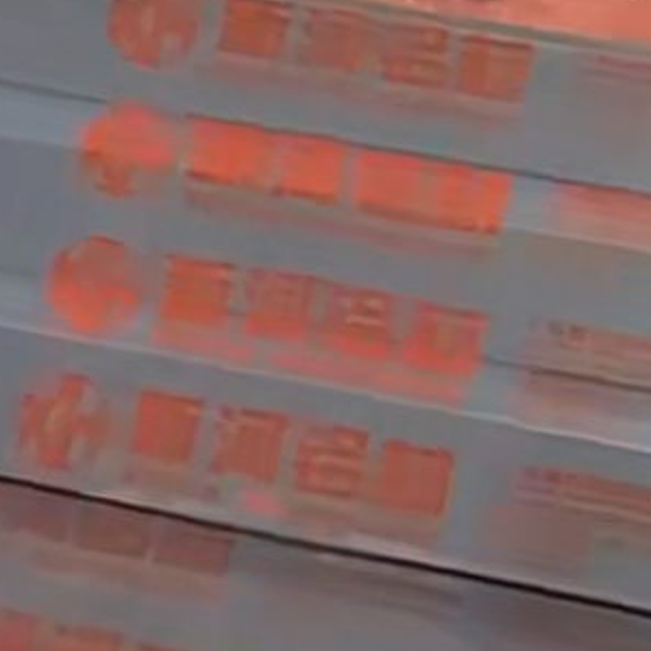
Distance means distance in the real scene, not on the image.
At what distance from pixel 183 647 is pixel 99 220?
110mm

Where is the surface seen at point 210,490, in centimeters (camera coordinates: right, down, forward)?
(-2.8, 4.1, 37.4)

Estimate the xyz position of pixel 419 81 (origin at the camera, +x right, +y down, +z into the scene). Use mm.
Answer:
(24, -63, 378)

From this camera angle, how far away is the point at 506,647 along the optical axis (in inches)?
14.42

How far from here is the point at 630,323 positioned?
1.183ft

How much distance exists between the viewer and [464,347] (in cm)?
36.7

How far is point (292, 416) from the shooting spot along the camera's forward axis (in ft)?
1.23

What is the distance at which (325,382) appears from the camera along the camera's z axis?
37.2 cm

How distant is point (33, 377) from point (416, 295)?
10.0cm

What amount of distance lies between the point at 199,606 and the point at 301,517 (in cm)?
3.4

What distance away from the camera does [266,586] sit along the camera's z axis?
1.217 feet

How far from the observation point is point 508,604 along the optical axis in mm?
366

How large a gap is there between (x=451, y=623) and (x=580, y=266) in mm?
93

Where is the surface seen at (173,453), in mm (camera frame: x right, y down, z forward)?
(-38, 32, 377)

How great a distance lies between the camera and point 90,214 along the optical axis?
0.39 m

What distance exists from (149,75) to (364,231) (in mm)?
72

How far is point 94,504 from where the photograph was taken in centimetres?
38.2

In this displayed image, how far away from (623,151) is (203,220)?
10.9 centimetres
